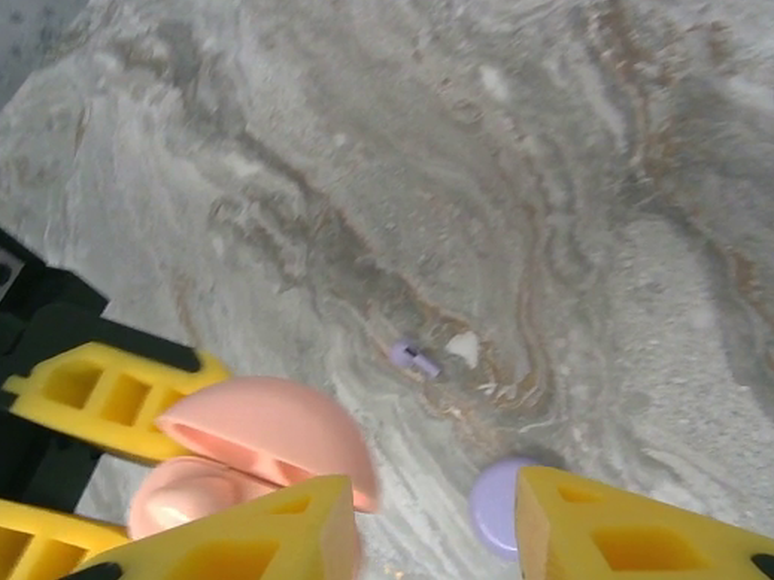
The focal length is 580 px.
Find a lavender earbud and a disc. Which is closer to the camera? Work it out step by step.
Lavender earbud: pixel (413, 360), depth: about 33.4 cm
Disc: pixel (495, 504), depth: about 28.5 cm
Depths: 28.5 < 33.4
Closer: disc
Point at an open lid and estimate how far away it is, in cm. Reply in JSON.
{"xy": [269, 433], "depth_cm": 11.1}
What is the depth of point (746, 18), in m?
0.345
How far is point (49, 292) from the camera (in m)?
0.156
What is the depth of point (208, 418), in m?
0.112
